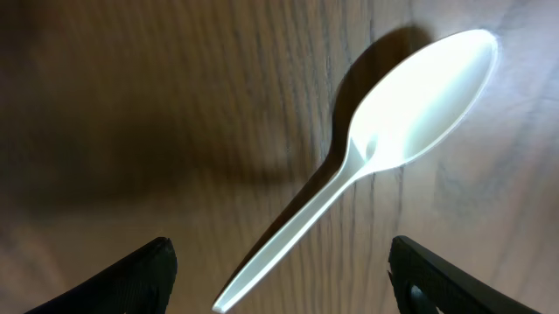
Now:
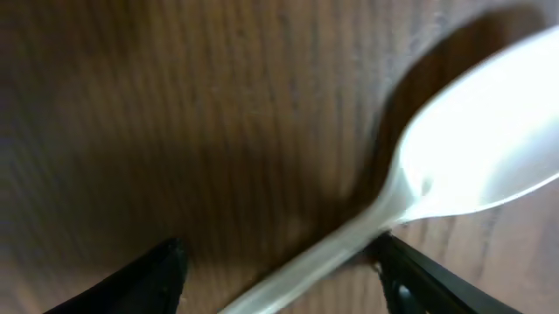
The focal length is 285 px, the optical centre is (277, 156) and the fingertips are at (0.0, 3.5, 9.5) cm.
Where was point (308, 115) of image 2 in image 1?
[260, 97]
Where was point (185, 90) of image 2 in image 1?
[169, 86]
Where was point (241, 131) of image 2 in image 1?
[214, 115]
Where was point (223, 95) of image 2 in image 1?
[198, 89]
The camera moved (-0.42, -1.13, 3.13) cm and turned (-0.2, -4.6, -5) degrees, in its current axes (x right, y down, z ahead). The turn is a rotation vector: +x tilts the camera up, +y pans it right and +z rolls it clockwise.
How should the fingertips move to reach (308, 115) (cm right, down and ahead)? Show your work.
Match in image 1: (260, 97)
Lens distortion: small
With the camera's turn undone = (260, 97) rotated by (0.2, 4.6, 5) degrees = (288, 96)
Disparity in x = 288 - 308 = -20 px
Pixels from centre = 288 - 277 = 11 px
Depth = (focal length × move right - pixels from centre × move ahead) / disparity = (285 × (-0.42) - 11 × 3.13) / (-20) = (-119.7 - 34.43) / (-20) = -154.13 / (-20) = 7.7 cm
Right of the camera = (x - centre x) × depth / focal length = (308 - 277) × 7.7 / 285 = 0.8 cm
Down from the camera = (y - centre y) × depth / focal length = (115 - 156) × 7.7 / 285 = -1.1 cm
Offset = (right, down, depth) - fingertips = (0.8, -1.1, 7.7) - (0.0, 3.5, 9.5) = (0.8, -4.6, -1.8) cm
If I closed now, would that point be between the fingertips? no
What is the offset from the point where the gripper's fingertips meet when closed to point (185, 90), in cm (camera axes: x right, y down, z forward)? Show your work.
Match in image 1: (169, 86)
Lens distortion: small
With the camera's turn undone = (169, 86) rotated by (0.2, 4.6, 5) degrees = (201, 79)
Disparity in x = 201 - 185 = 16 px
Pixels from centre = 201 - 277 = -76 px
Depth = (focal length × move right - pixels from centre × move ahead) / disparity = (285 × (-0.42) - (-76) × 3.13) / 16 = (-119.7 - (-237.88)) / 16 = 118.18 / 16 = 7.4 cm
Right of the camera = (x - centre x) × depth / focal length = (185 - 277) × 7.4 / 285 = -2.4 cm
Down from the camera = (y - centre y) × depth / focal length = (90 - 156) × 7.4 / 285 = -1.7 cm
Offset = (right, down, depth) - fingertips = (-2.4, -1.7, 7.4) - (0.0, 3.5, 9.5) = (-2.4, -5.2, -2.1) cm
If I closed now, would that point be between the fingertips? no
